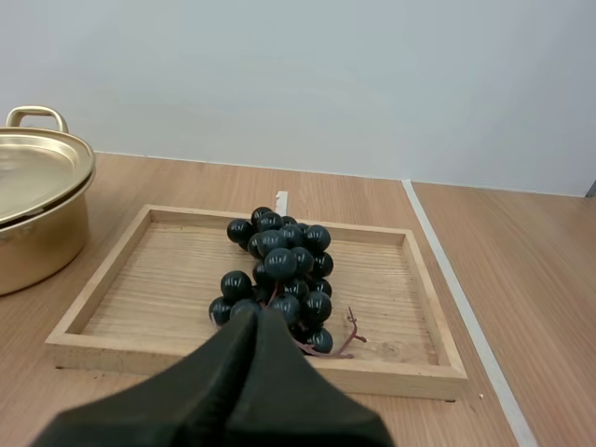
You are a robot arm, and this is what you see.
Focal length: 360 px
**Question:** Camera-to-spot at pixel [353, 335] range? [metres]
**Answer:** 0.244

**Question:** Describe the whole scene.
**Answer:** A bunch of dark grapes sits in a shallow wooden tray on a wood-grain table, with a lidded gold-coloured pot to the left. A pale wall is behind the table, and dark gripper fingers reach in from the bottom of the view.

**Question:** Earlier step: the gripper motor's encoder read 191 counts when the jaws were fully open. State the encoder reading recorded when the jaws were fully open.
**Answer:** The encoder read 191 counts.

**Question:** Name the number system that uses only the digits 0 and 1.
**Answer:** Binary

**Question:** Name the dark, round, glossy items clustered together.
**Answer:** They are a bunch of dark grapes.

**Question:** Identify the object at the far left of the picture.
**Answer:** It is a gold-coloured metal pot with a lid.

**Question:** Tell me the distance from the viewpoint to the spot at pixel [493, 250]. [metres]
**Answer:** 0.376

